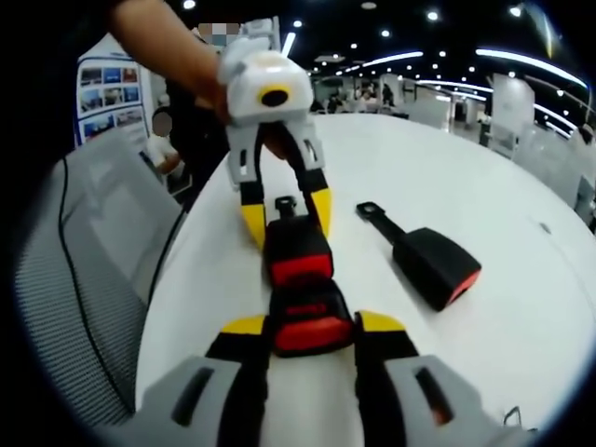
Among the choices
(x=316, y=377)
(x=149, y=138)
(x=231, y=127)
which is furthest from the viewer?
(x=149, y=138)

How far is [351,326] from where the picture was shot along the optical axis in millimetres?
102

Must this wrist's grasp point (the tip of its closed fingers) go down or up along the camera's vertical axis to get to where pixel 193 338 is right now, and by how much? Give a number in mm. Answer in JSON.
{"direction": "down", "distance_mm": 25}

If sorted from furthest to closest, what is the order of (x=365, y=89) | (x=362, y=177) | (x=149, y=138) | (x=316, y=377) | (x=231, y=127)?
1. (x=365, y=89)
2. (x=149, y=138)
3. (x=362, y=177)
4. (x=231, y=127)
5. (x=316, y=377)

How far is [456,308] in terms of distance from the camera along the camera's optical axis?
4.46 inches

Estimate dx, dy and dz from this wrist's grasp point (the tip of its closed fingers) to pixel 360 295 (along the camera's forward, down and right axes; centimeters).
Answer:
(1.6, -0.8, 4.0)

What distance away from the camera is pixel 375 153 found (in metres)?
0.43

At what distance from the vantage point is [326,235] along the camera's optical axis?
19.0 centimetres

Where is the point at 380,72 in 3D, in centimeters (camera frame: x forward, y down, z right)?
(396.8, -442.8, 217.0)

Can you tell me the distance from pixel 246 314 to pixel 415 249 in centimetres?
14.2

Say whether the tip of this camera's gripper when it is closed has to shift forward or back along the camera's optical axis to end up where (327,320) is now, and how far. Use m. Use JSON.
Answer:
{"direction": "back", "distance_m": 0.025}

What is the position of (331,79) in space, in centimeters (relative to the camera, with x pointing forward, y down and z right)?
(440.6, -422.4, 78.9)

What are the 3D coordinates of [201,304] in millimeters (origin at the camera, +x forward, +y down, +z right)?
(143, 66, -88)

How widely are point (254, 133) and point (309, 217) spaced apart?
0.10 metres

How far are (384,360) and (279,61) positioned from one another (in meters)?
0.20

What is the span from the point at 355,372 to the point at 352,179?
281mm

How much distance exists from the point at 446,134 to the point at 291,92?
1.04 metres

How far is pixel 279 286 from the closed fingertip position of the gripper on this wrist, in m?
0.03

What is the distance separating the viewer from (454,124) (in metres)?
3.61

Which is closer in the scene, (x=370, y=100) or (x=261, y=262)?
(x=261, y=262)

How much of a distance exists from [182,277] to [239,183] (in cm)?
11.2

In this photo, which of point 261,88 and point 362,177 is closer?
point 261,88

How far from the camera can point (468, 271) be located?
10.4 centimetres

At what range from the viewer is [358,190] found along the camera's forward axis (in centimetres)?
27.9

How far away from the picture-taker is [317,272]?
0.452ft

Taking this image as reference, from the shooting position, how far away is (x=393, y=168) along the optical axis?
0.35 m

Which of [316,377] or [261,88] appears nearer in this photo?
[316,377]
